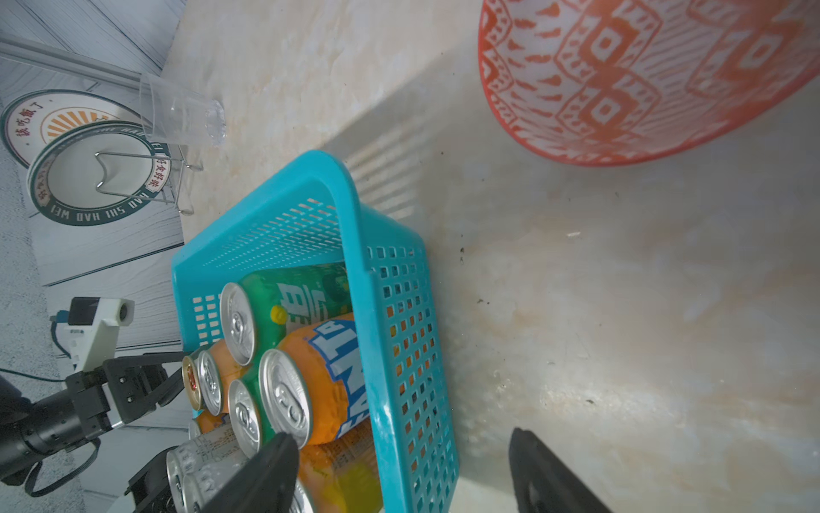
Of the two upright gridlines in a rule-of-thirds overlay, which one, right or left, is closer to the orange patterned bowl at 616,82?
Right
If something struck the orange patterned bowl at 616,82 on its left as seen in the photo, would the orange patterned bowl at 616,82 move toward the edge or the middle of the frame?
The edge
